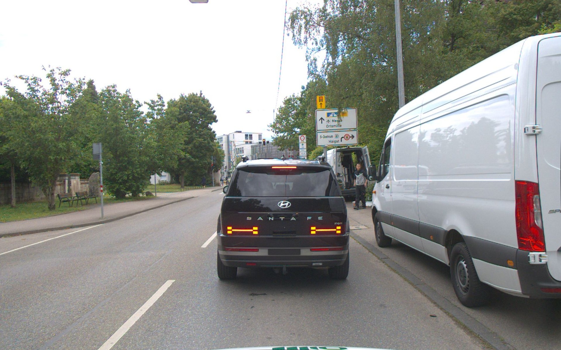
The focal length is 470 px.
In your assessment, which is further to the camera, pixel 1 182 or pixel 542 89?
pixel 1 182

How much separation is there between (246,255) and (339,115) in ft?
57.6

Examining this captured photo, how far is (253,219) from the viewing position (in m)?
6.00

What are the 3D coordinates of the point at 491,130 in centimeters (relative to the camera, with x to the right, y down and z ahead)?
(205, -40, 469)

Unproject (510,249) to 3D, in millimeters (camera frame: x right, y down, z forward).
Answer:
(2056, 675, 4305)

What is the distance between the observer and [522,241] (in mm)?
4137

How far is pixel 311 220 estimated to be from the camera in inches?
237

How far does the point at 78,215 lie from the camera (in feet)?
67.9

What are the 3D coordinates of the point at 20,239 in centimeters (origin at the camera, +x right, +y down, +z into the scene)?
(-767, 188, 1369)

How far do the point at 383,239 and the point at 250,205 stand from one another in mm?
4419

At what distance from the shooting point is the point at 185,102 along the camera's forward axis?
5902cm

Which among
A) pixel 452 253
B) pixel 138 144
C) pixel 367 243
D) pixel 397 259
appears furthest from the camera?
pixel 138 144

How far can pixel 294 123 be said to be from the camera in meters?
63.7

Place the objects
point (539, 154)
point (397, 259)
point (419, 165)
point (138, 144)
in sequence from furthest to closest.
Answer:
point (138, 144), point (397, 259), point (419, 165), point (539, 154)

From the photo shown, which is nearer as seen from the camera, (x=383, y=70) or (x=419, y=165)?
(x=419, y=165)

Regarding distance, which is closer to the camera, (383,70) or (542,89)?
(542,89)

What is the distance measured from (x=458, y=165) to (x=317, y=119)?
1777 centimetres

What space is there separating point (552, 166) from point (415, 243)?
3.69 meters

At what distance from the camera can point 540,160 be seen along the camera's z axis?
12.9ft

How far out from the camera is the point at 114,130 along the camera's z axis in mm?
31206

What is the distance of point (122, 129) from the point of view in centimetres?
3171

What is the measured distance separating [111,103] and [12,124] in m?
9.80

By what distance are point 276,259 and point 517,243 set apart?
2822 mm
